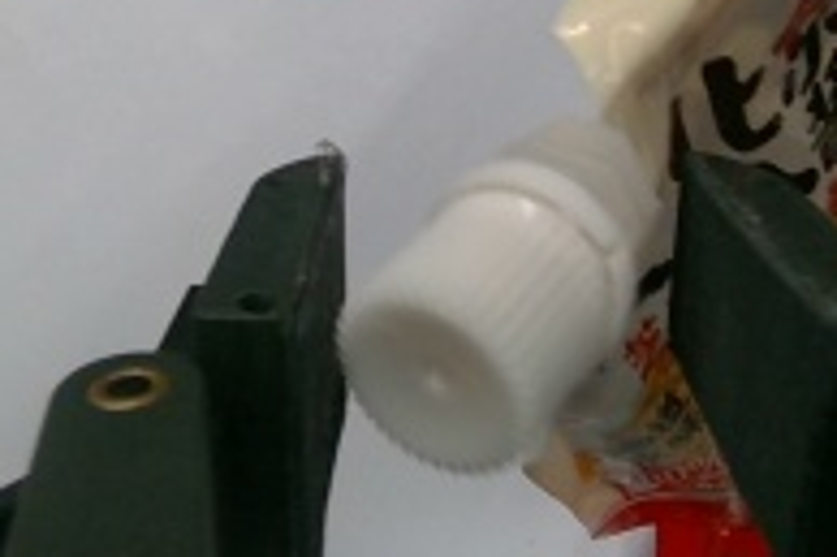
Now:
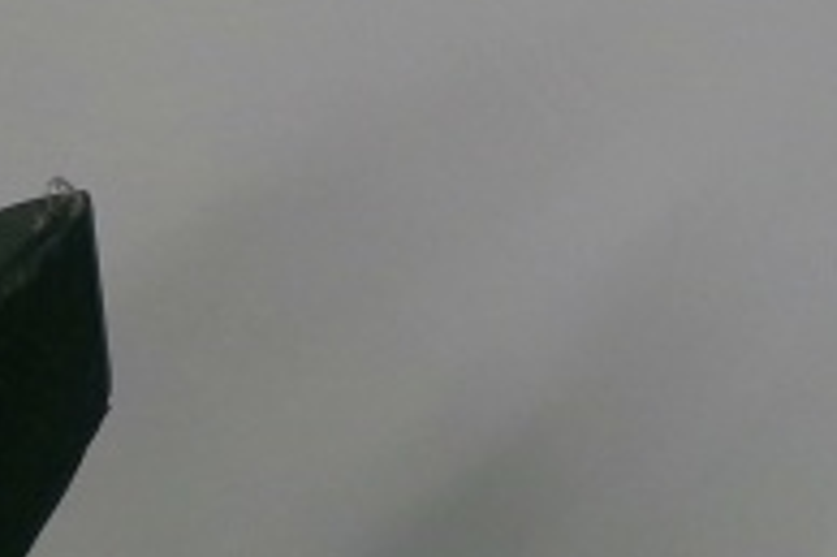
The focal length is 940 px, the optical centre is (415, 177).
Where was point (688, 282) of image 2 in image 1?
out of view
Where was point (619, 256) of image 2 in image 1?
out of view
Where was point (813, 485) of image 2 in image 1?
out of view
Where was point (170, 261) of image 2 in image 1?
out of view
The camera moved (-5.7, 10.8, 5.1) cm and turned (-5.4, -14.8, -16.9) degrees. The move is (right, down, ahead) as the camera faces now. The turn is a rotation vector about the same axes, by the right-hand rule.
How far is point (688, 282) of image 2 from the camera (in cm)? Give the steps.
Match in image 1: out of view, so can't triangulate
Depth ~ 16.8 cm
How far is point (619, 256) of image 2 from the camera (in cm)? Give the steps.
Match in image 1: out of view, so can't triangulate
Depth ~ 17.4 cm
